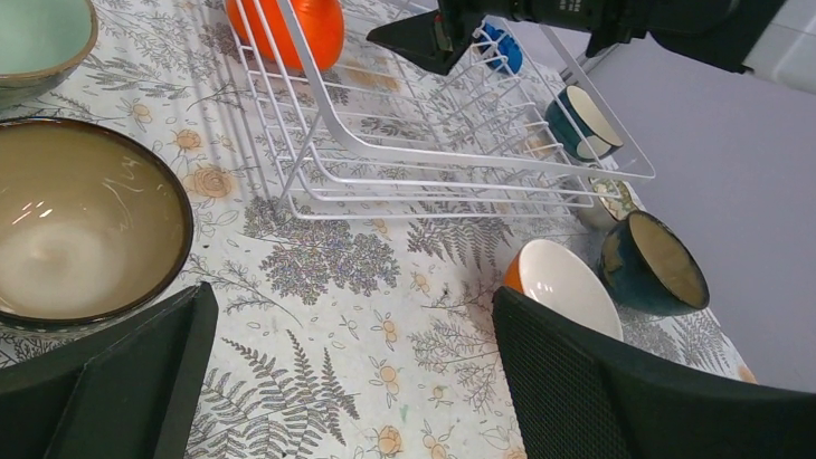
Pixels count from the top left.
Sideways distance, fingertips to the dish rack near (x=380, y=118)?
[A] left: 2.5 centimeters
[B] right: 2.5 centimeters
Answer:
B
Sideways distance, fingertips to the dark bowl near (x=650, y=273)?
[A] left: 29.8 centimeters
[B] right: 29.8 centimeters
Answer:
B
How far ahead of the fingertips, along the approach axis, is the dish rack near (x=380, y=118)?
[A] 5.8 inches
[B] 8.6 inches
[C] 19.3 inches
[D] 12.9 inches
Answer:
D
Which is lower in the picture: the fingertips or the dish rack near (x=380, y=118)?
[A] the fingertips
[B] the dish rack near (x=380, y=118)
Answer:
A
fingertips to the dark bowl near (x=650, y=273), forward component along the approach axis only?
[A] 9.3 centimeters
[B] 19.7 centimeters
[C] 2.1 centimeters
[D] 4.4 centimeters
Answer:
B
